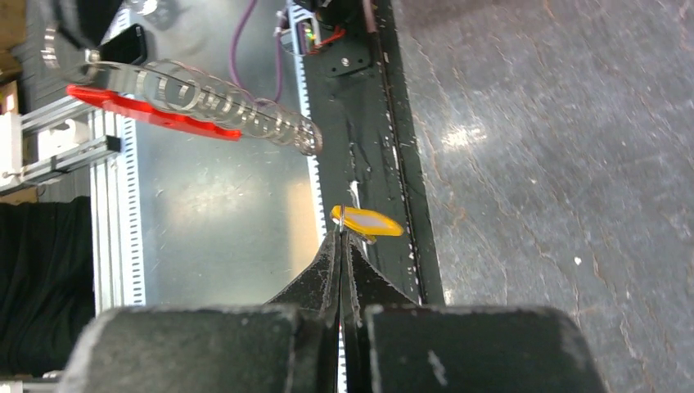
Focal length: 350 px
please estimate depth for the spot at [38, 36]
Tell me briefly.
Maybe 218.5 cm.
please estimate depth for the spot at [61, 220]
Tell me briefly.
Maybe 84.6 cm.
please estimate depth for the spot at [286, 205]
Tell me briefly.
Maybe 51.8 cm.
